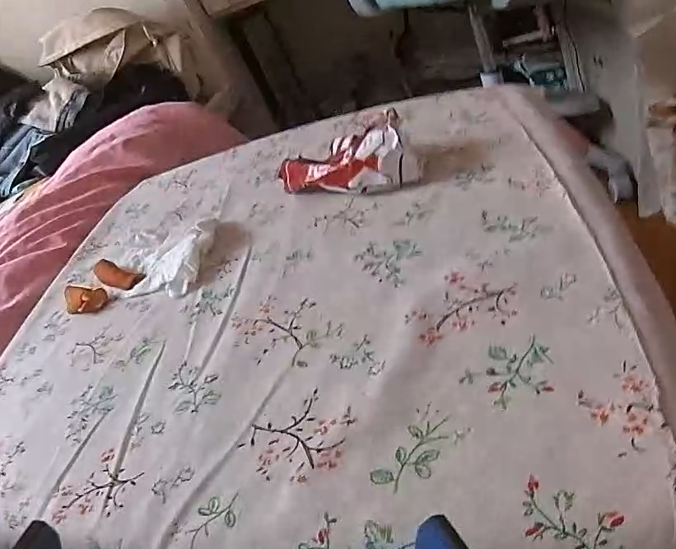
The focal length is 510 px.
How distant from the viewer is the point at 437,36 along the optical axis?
147.4 cm

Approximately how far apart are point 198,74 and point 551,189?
104.7cm

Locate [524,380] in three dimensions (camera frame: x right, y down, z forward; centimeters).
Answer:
(8.0, 4.1, 20.2)

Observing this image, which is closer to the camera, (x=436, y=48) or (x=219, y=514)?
(x=219, y=514)

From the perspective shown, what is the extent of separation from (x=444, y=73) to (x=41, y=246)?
49.83 inches

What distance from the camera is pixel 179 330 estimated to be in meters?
0.33

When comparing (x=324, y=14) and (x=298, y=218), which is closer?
(x=298, y=218)

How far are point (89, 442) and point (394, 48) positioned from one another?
1.59 m

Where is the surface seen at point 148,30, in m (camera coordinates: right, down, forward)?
(-0.388, -0.580, 1.009)

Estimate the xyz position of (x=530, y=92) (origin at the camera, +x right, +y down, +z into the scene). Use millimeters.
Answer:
(206, -198, 485)

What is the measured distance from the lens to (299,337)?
0.28 meters

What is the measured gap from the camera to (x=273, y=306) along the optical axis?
0.31 meters

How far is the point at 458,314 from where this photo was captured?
24.9 cm

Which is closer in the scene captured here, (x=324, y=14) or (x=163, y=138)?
(x=163, y=138)

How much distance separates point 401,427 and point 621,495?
0.10 meters

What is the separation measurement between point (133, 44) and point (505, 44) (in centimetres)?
105.2

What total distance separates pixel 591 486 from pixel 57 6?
1.46 meters

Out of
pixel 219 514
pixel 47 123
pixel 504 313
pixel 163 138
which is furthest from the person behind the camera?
pixel 47 123

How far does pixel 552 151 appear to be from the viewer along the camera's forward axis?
0.36 m

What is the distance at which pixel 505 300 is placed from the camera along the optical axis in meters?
0.25

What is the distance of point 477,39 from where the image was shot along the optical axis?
3.214 ft

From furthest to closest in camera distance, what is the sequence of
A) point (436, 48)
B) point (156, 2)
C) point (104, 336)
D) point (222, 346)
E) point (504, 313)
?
point (436, 48), point (156, 2), point (104, 336), point (222, 346), point (504, 313)

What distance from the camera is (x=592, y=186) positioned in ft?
1.02
